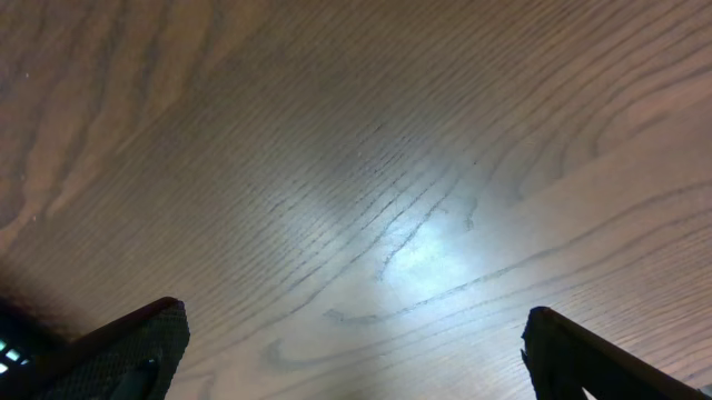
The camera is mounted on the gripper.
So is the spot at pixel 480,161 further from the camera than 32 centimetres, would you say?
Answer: no
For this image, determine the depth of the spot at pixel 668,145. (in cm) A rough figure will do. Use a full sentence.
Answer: From the lens, the spot at pixel 668,145 is about 22 centimetres away.
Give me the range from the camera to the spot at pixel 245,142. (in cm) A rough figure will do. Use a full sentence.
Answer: In this image, the depth of the spot at pixel 245,142 is roughly 22 centimetres.
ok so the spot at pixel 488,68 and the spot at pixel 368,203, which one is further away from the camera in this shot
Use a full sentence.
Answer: Of the spot at pixel 488,68 and the spot at pixel 368,203, the one sitting further away is the spot at pixel 368,203.
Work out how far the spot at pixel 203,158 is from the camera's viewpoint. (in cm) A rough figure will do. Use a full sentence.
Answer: Measured from the camera, the spot at pixel 203,158 is 22 centimetres away.
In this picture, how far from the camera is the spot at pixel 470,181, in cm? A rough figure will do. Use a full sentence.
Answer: The z-distance from the camera to the spot at pixel 470,181 is 23 centimetres.
